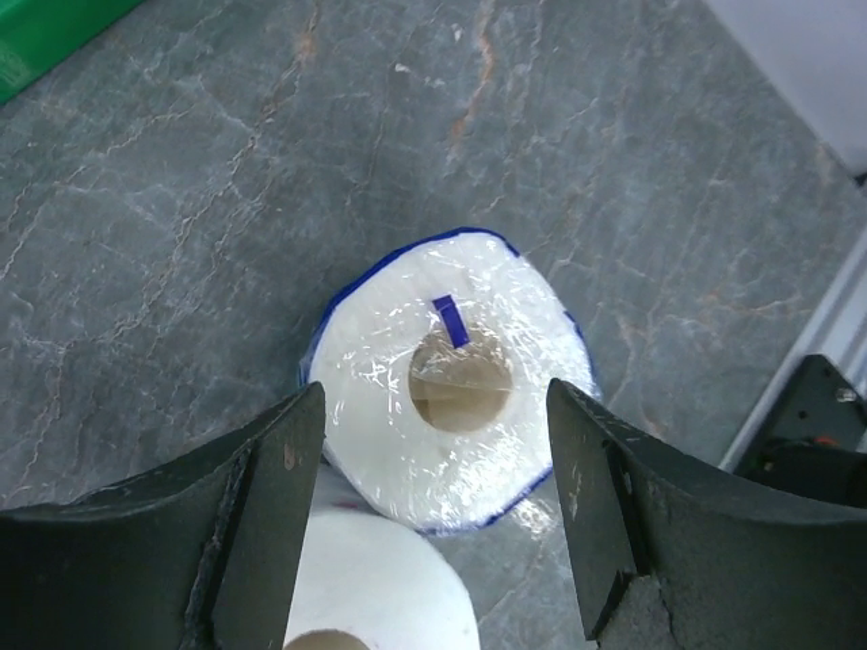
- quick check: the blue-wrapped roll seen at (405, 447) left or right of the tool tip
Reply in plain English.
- Horizontally, the blue-wrapped roll seen at (405, 447) is offset from the gripper to the left.
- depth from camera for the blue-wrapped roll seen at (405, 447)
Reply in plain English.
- The depth at the blue-wrapped roll seen at (405, 447) is 182 mm.
